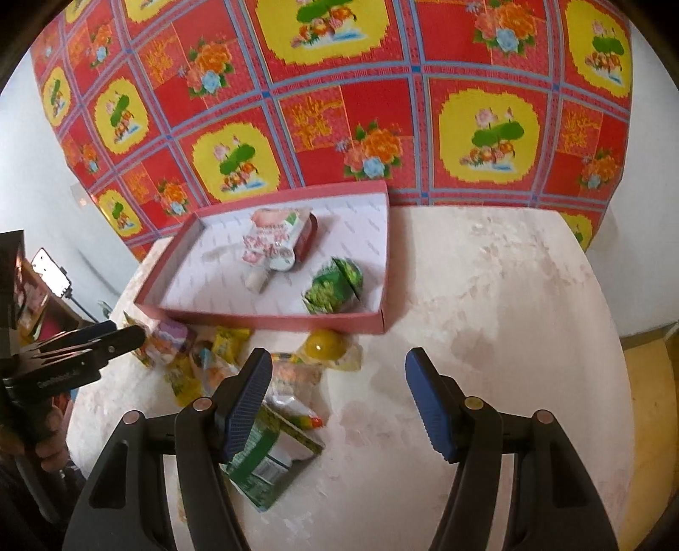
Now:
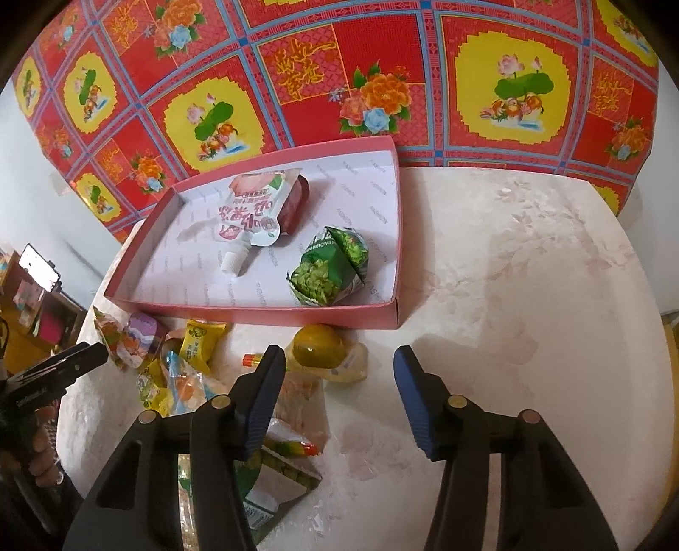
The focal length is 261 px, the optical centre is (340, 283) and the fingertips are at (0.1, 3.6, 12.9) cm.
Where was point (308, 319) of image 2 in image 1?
[317, 325]
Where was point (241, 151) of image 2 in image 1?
[259, 187]
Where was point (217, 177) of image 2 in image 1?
[237, 208]
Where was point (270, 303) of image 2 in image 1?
[286, 314]
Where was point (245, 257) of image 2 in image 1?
[265, 278]
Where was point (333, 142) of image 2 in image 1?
[338, 185]
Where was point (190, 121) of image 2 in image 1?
[216, 157]
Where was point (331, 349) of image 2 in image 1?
[334, 347]
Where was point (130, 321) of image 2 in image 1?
[160, 326]
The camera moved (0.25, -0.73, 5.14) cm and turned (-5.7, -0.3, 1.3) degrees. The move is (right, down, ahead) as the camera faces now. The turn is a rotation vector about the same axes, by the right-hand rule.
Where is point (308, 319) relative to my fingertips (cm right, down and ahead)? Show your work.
Same point in image 1: (317, 325)
Lens distortion: small
Without the rotation = (317, 325) rotated by (5.7, 0.3, -1.3) degrees = (319, 299)
Parallax in y = 299 − 319 = -20 px
Pixels from centre = 299 − 283 = 16 px
Depth = (focal length × move down − pixels from centre × move ahead) / parallax = (261 × (-0.73) − 16 × 5.14) / (-20) = (-190.53 − 82.24) / (-20) = -272.77 / (-20) = 13.6 cm
Right of the camera = (x − centre x) × depth / focal length = (308 − 340) × 13.6 / 261 = -1.7 cm
Down from the camera = (y − centre y) × depth / focal length = (319 − 283) × 13.6 / 261 = 1.9 cm
Offset = (right, down, depth) − fingertips = (-1.7, 1.9, 13.6) − (0.1, 3.6, 12.9) = (-1.8, -1.7, 0.7) cm
Between the fingers? maybe
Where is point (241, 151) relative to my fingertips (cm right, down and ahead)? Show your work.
Same point in image 1: (259, 187)
Lens distortion: too large to triangulate
Estimated depth ≈ 23.8 cm
Right of the camera ≈ -10.5 cm
Down from the camera ≈ -14.0 cm
Offset = (right, down, depth) − fingertips = (-10.5, -14.0, 23.8) − (0.1, 3.6, 12.9) = (-10.6, -17.6, 10.9) cm
Between the fingers? no
